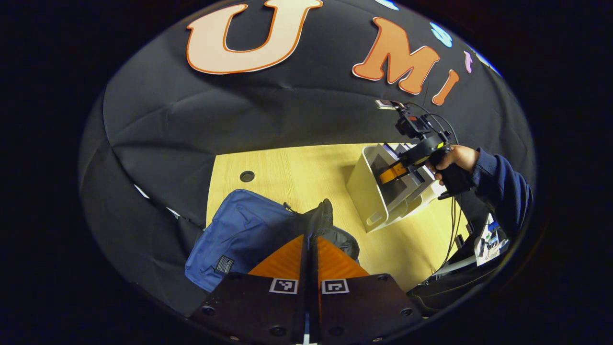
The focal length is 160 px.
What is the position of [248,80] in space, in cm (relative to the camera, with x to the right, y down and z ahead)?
(-16.0, -30.4, 32.1)

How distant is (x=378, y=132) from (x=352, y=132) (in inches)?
5.75

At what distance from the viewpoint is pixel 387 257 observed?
1.277 feet

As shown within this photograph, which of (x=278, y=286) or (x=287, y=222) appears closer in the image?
(x=278, y=286)

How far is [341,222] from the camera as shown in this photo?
472 millimetres

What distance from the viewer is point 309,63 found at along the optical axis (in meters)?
0.302

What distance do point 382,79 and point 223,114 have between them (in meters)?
0.543

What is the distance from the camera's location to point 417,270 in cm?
34.4

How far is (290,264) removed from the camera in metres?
0.090

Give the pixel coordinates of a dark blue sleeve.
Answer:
(503,186)

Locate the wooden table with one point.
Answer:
(297,177)

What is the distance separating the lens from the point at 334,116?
53.2 cm

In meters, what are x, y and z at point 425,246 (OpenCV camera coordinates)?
(0.463, 0.303, 0.406)

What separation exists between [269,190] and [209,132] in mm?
337

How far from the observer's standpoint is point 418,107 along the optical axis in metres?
0.469

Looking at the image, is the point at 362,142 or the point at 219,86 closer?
the point at 219,86

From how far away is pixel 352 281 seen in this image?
0.064m

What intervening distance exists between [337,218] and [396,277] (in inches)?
12.91

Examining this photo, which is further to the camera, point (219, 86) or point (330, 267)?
point (219, 86)
